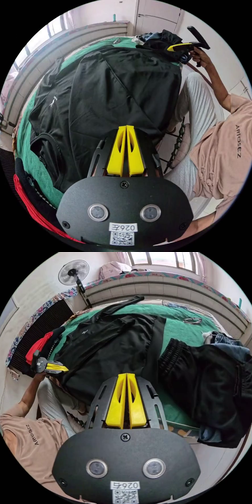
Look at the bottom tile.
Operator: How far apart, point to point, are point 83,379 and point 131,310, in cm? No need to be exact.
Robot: 61 centimetres.
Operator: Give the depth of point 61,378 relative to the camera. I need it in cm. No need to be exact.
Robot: 37 centimetres.
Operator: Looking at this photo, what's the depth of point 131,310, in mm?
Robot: 493 millimetres.
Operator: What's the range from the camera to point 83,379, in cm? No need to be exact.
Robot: 34 centimetres.
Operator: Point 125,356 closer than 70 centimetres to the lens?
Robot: Yes.
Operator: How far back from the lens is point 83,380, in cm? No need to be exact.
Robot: 34 centimetres.
